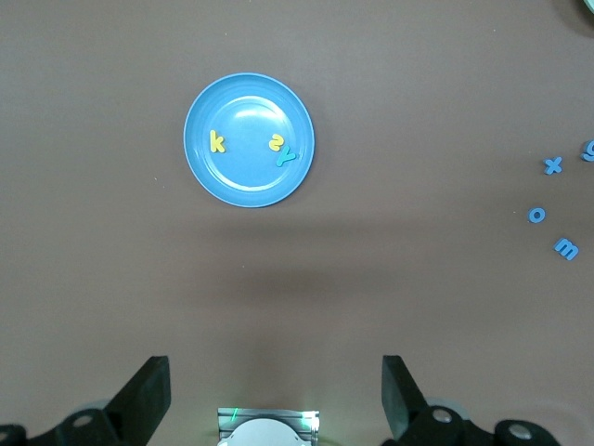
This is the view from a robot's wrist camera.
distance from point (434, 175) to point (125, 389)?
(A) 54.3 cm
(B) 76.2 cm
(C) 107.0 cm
A
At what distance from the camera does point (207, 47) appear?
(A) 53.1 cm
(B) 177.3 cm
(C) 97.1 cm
A
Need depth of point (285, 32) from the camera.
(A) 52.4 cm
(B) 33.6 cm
A
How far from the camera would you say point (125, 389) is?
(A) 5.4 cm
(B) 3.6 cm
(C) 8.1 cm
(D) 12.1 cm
D
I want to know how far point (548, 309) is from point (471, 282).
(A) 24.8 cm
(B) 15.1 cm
B
